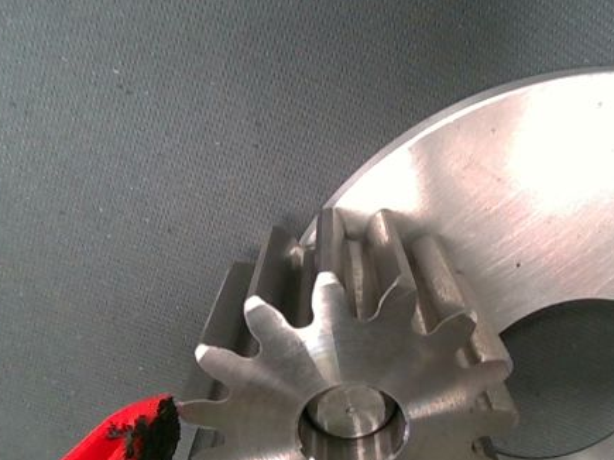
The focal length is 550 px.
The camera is 4 in above the tabletop.
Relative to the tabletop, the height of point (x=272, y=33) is 0 in.
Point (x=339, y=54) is 0 in above the tabletop.
